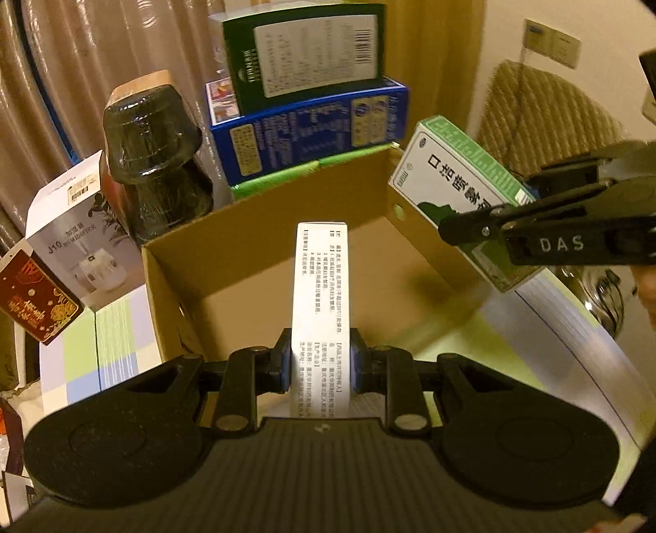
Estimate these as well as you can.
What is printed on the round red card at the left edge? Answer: The red card is rectangular, not round; it has gold designs.
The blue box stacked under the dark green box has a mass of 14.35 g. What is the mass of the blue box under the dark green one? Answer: 14.35 g
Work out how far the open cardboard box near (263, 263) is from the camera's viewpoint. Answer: 16.1 in from the camera.
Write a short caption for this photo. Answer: Gripper holding a slim white box over a carton
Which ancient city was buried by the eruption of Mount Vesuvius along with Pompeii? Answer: Herculaneum was also buried by the eruption of Mount Vesuvius in AD 79.
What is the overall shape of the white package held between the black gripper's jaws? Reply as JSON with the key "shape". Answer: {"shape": "long rectangular box"}
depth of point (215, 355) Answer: Somewhere near 13.7 in.
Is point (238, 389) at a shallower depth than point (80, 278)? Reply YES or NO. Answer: YES
